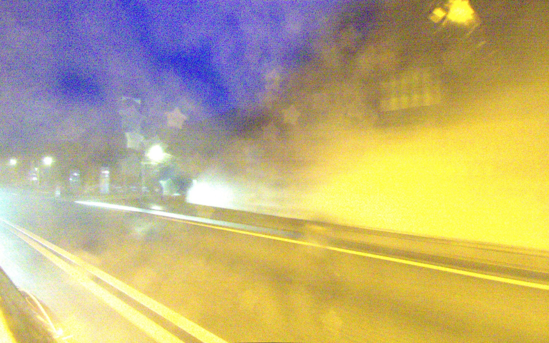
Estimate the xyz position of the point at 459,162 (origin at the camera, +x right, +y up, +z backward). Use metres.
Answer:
(3.71, 0.15, -5.60)

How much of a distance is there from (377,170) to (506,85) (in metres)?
2.80

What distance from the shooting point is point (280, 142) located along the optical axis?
29.9 ft

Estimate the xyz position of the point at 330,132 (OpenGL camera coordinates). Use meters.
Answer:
(1.63, 1.00, -7.70)

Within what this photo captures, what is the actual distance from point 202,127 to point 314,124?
3757 cm

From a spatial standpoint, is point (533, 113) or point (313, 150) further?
point (313, 150)

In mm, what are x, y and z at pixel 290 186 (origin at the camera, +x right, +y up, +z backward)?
(618, -483, -8703)

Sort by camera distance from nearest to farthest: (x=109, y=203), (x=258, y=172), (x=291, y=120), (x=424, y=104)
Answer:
(x=424, y=104), (x=291, y=120), (x=258, y=172), (x=109, y=203)

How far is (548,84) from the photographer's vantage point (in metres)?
4.73

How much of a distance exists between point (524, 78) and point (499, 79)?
345mm

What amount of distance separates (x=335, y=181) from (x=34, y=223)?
9.20 meters

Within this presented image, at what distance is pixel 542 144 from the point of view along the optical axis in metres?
4.84

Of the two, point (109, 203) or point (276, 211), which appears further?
point (109, 203)

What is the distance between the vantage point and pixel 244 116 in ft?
36.1

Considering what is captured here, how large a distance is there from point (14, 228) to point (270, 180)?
7439 millimetres

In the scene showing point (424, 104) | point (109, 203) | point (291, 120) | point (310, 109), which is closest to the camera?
point (424, 104)

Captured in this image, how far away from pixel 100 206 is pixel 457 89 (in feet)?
47.2

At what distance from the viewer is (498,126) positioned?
5216 mm

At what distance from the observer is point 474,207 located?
17.6ft

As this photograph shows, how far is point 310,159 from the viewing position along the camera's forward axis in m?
8.24

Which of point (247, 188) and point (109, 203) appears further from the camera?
point (109, 203)

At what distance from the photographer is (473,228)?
5.29 metres

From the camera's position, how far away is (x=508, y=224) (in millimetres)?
4974
